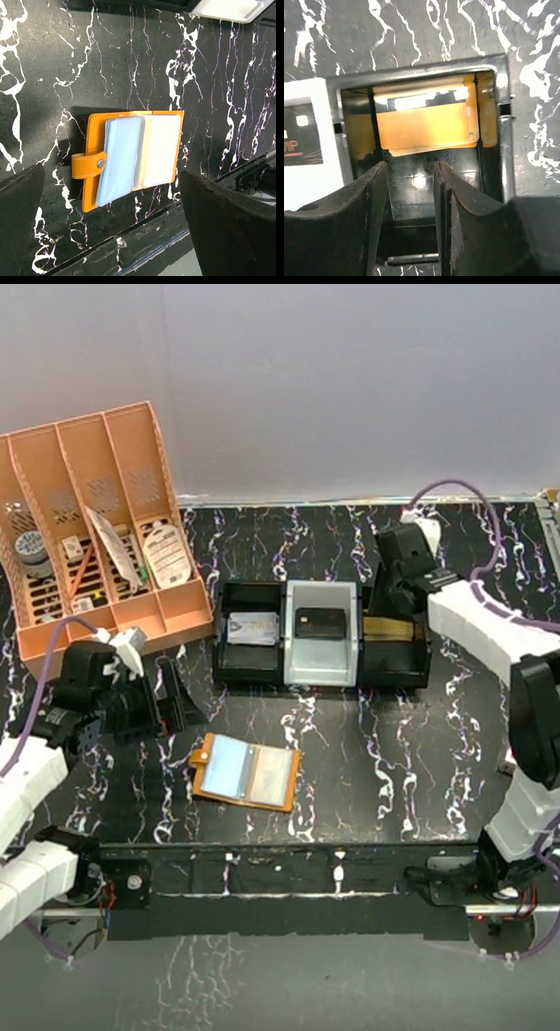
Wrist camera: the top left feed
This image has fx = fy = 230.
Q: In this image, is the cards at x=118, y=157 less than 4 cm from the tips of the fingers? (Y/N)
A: N
